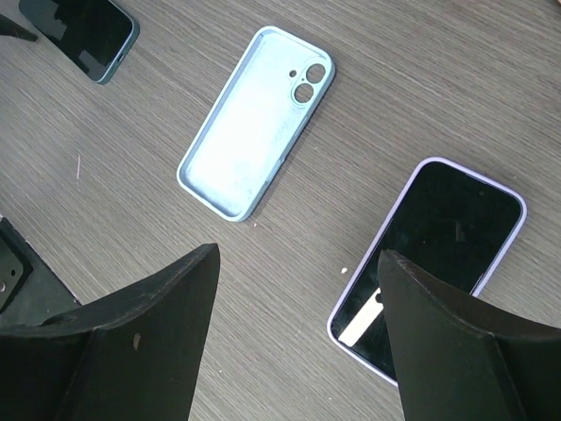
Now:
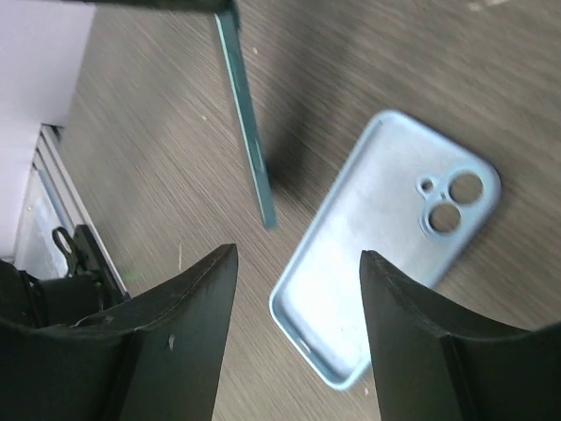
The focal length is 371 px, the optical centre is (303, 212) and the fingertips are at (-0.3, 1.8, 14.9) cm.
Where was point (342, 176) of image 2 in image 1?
[234, 74]
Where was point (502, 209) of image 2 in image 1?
[336, 83]
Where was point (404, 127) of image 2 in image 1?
[278, 37]
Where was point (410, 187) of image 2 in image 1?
[283, 76]
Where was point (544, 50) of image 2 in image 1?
out of view
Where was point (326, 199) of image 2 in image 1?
[222, 93]
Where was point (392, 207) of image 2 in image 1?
[271, 90]
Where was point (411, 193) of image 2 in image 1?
[283, 80]
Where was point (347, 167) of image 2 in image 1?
[238, 68]
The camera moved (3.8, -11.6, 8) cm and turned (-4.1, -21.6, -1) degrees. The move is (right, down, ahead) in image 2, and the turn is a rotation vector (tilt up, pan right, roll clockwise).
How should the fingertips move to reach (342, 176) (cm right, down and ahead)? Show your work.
Match in image 1: (234, 74)
Lens distortion: small
Without the rotation = (234, 74) rotated by (4.1, 21.6, 1) degrees = (378, 42)
Shift in y = 42 - 176 = -134 px
Pixels from centre = 42 - 212 = -170 px
Depth = (focal length * move down - pixels from centre * move ahead) / shift = (371 * (-11.6) - (-170) * 8) / (-134) = (-4303.6 - (-1360)) / (-134) = -2943.6 / (-134) = 22.0 cm
Right of the camera = (x - centre x) * depth / focal length = (342 - 303) * 22.0 / 371 = 2.3 cm
Down from the camera = (y - centre y) * depth / focal length = (176 - 212) * 22.0 / 371 = -2.1 cm
From the fingertips = (right, down, depth) - fingertips = (2.3, -2.1, 22.0) - (-0.3, 1.8, 14.9) = (2.6, -3.9, 7.1) cm
Between the fingers? no
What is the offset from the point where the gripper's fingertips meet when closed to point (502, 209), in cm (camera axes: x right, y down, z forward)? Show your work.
Match in image 1: (336, 83)
Lens distortion: small
Without the rotation = (336, 83) rotated by (4.1, 21.6, 1) degrees = (496, 37)
Shift in y = 37 - 209 = -172 px
Pixels from centre = 37 - 212 = -175 px
Depth = (focal length * move down - pixels from centre * move ahead) / shift = (371 * (-11.6) - (-175) * 8) / (-172) = (-4303.6 - (-1400)) / (-172) = -2903.6 / (-172) = 16.9 cm
Right of the camera = (x - centre x) * depth / focal length = (502 - 303) * 16.9 / 371 = 9.1 cm
Down from the camera = (y - centre y) * depth / focal length = (209 - 212) * 16.9 / 371 = -0.1 cm
From the fingertips = (right, down, depth) - fingertips = (9.1, -0.1, 16.9) - (-0.3, 1.8, 14.9) = (9.4, -1.9, 2.0) cm
Between the fingers? no
